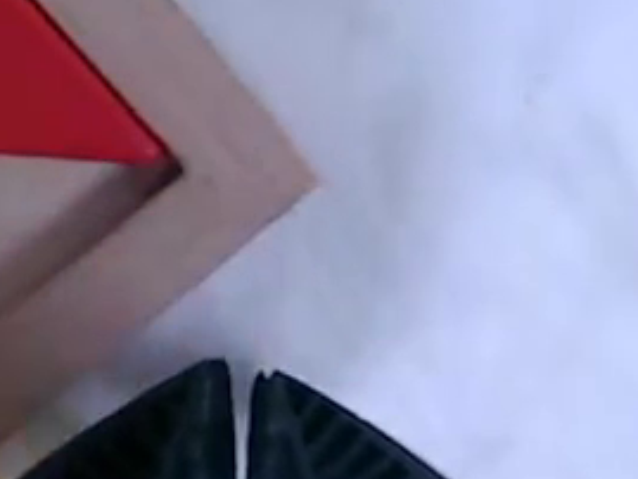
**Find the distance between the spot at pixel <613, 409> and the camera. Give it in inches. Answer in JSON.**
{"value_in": 5.6}

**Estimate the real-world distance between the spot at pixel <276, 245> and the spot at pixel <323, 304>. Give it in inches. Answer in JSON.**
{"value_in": 0.4}

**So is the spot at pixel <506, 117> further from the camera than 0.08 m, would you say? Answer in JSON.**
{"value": true}

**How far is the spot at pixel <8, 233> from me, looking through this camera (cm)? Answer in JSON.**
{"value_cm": 13.0}

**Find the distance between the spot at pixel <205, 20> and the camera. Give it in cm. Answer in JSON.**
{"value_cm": 13.0}

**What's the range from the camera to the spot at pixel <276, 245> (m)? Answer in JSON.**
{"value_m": 0.135}

